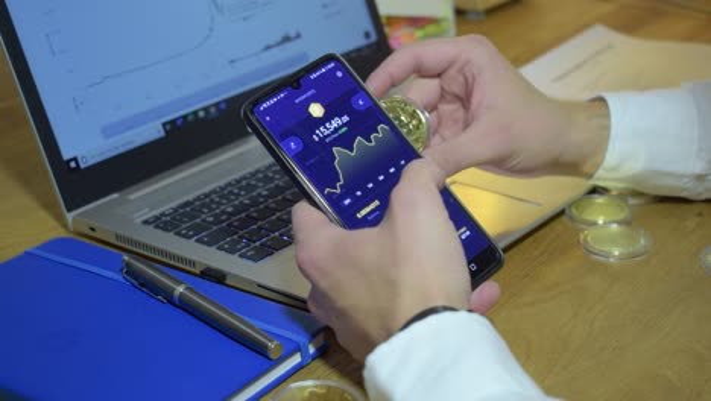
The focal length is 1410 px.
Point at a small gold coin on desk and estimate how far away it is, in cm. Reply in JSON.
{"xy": [599, 210], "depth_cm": 92.0}
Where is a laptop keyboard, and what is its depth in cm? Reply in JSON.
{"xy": [237, 214], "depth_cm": 92.0}
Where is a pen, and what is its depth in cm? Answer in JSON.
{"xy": [198, 306], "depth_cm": 81.5}
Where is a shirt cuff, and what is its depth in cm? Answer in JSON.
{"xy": [649, 140], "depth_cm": 93.5}
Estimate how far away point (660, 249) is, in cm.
87.6
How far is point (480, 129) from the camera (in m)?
0.881
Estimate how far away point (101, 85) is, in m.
0.944
